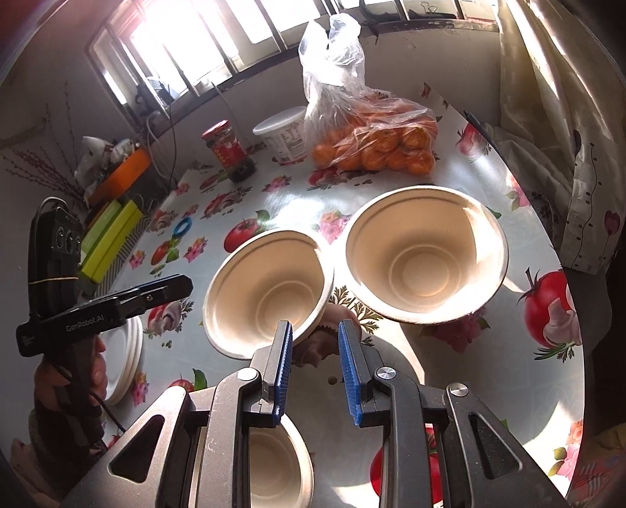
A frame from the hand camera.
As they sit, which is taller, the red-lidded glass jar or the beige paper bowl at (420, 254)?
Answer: The red-lidded glass jar.
